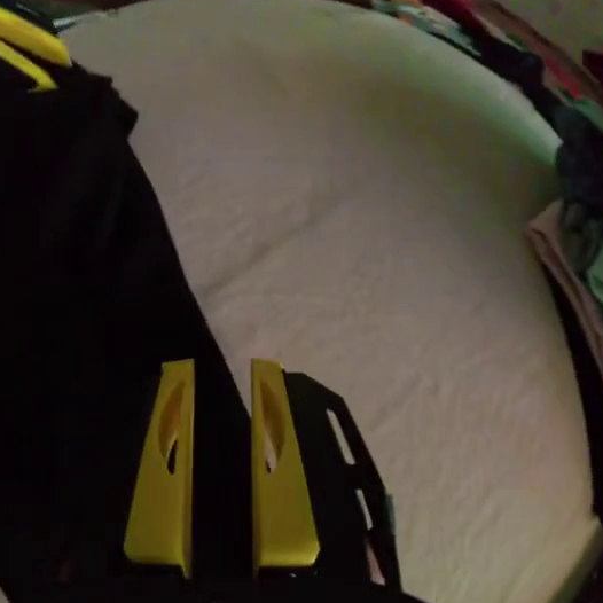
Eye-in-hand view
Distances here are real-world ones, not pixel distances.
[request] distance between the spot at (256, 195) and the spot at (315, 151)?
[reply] Taking depth into account, the spot at (256, 195) and the spot at (315, 151) are 3.0 inches apart.
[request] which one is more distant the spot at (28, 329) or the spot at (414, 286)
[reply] Of the spot at (28, 329) and the spot at (414, 286), the camera is farther from the spot at (414, 286).
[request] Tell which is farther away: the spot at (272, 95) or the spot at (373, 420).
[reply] In terms of distance to the camera, between the spot at (272, 95) and the spot at (373, 420) the larger belongs to the spot at (272, 95).
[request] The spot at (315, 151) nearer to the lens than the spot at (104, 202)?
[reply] No
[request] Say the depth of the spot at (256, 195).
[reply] From the look of it, the spot at (256, 195) is 10.1 inches from the camera.
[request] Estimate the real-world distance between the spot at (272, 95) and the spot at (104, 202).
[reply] Taking depth into account, the spot at (272, 95) and the spot at (104, 202) are 8.2 inches apart.
